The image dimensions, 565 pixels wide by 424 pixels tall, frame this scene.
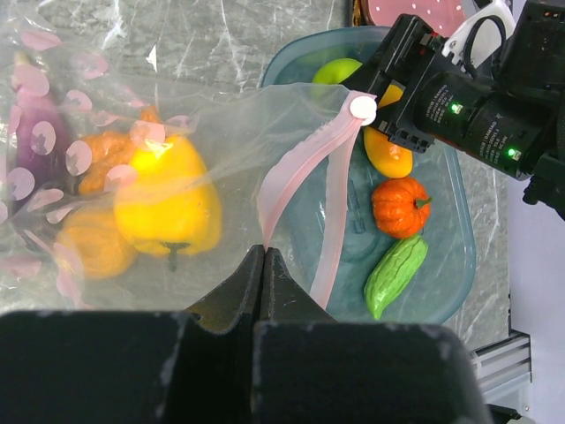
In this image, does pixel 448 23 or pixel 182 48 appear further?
pixel 448 23

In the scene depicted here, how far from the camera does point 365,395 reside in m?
0.029

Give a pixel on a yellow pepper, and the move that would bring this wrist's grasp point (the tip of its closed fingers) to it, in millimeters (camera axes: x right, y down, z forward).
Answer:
(172, 199), offset (-82, -30, 130)

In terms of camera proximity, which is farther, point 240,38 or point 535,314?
point 535,314

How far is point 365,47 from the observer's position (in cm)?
37.6

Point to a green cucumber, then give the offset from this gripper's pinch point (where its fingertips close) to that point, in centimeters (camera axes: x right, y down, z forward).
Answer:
[395,274], offset (15.1, 5.9, 29.0)

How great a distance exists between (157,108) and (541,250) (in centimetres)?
68.3

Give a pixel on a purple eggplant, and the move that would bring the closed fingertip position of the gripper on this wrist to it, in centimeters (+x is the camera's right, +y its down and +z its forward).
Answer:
(35,132), offset (-20.5, -8.7, 14.4)

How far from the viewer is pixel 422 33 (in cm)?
29.7

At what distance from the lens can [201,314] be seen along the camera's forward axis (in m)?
0.077

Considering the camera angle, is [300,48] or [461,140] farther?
[300,48]

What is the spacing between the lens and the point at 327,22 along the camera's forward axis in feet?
1.453

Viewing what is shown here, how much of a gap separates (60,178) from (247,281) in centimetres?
26.8

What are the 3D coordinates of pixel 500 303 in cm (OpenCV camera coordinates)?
(39.7, 16.2, 62.1)

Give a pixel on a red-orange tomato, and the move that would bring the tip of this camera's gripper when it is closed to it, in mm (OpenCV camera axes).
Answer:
(397,208), offset (151, -25, 280)

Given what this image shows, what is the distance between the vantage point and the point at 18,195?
0.931 feet

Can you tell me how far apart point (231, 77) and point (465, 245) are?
35.8 cm

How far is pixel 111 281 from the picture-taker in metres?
0.312

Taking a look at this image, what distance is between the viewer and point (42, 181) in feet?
0.956

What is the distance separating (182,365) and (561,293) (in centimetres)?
77.0

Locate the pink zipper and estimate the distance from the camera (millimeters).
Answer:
(300, 168), 180 millimeters

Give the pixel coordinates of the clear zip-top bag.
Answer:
[132, 97]

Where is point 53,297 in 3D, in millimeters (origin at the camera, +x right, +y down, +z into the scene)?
(-209, 76, 314)
